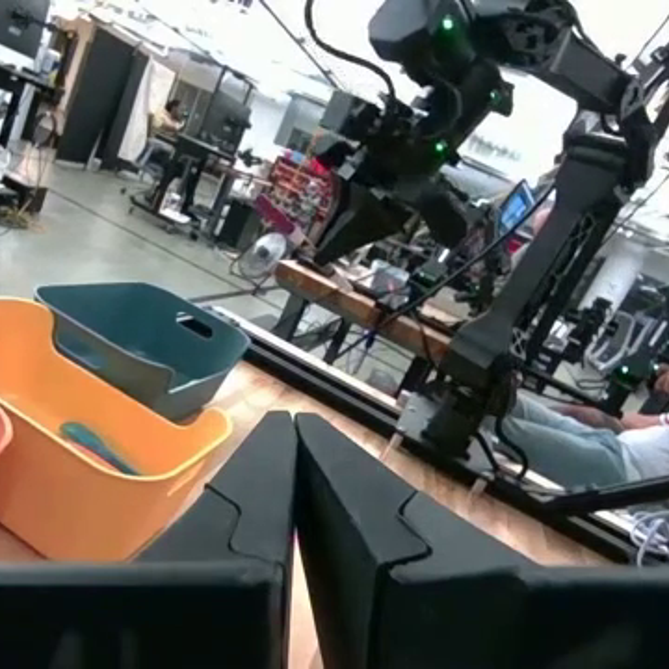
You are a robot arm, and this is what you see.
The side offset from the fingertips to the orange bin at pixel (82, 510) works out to ten centimetres left.
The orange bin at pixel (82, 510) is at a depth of thirty-one centimetres.
